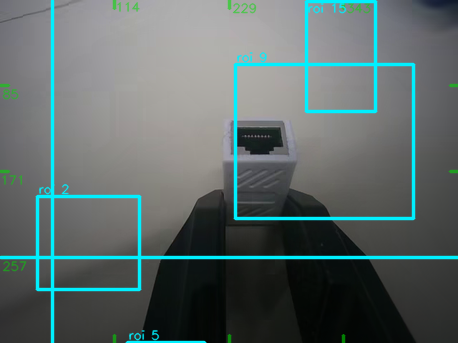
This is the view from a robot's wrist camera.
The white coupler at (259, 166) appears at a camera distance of 7.7 cm.
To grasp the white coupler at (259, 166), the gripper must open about 1.9 cm.
